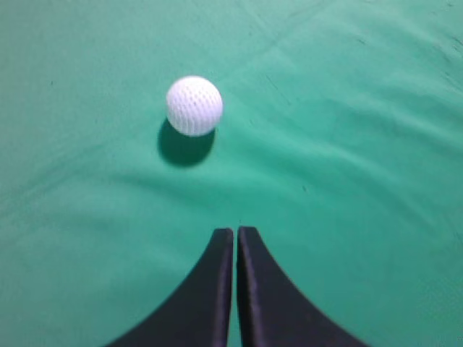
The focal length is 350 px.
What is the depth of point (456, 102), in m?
0.286
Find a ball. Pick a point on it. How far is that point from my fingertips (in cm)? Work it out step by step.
Where the fingertips would meet: pixel (238, 254), depth: about 12.0 cm
Ball: pixel (194, 105), depth: about 22.8 cm
Forward = object depth - fingertip depth = 22.8 - 12.0 = 10.8 cm
Right of the fingertips: about -2.6 cm
Down from the fingertips: about -6.7 cm
Distance = sqrt(forward^2 + right^2 + down^2) = sqrt(10.8^2 + (-2.6)^2 + (-6.7)^2) = 13.0 cm
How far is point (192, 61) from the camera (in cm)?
27.7
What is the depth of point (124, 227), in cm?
24.8
